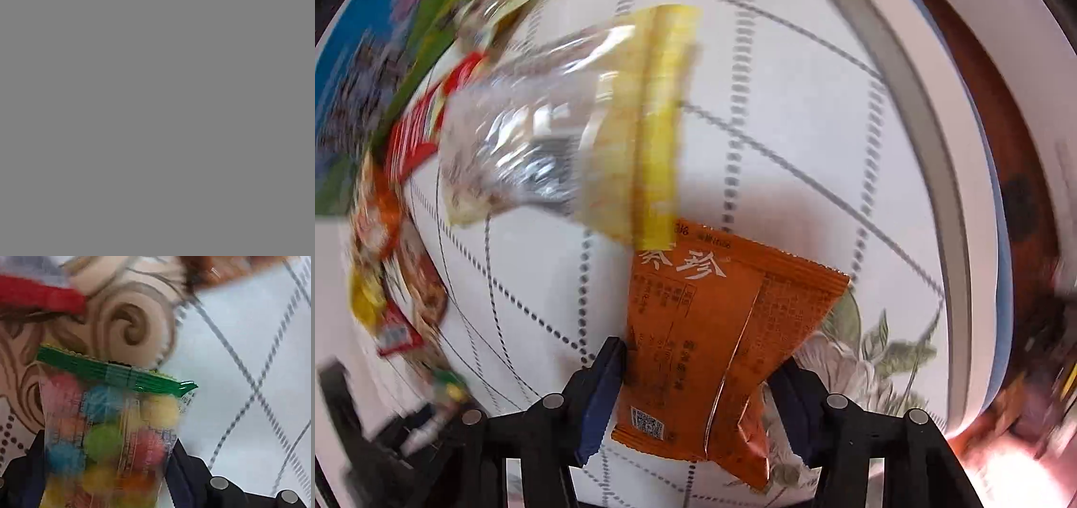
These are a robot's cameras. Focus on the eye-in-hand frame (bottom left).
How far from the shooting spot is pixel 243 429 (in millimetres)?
127

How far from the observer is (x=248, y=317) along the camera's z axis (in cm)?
11.3

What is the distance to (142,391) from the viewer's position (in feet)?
0.300

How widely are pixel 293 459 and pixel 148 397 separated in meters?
0.116

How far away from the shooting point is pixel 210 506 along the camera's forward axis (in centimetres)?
7.2

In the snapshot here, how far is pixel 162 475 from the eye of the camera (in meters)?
0.098

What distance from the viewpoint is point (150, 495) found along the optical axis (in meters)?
0.098

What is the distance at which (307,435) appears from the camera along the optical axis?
0.138 metres

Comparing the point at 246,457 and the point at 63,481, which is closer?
the point at 63,481

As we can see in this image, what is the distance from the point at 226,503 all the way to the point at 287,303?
10.4cm

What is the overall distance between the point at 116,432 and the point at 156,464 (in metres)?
0.022

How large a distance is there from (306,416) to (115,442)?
0.385 feet

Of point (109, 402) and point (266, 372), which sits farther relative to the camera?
point (266, 372)

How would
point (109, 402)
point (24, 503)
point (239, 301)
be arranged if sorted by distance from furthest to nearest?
point (239, 301) > point (109, 402) > point (24, 503)

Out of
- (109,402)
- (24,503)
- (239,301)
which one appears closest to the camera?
(24,503)

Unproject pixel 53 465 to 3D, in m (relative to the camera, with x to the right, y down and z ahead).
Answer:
(-0.039, 0.034, 0.088)

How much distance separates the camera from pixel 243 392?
12.2 cm

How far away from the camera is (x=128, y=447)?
9.2 centimetres

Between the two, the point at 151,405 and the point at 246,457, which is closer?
the point at 151,405

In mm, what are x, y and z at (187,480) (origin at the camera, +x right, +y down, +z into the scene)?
(12, 35, 84)

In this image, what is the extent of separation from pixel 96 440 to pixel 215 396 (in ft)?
0.201

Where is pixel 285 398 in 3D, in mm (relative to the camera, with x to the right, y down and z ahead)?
(73, 10, 127)
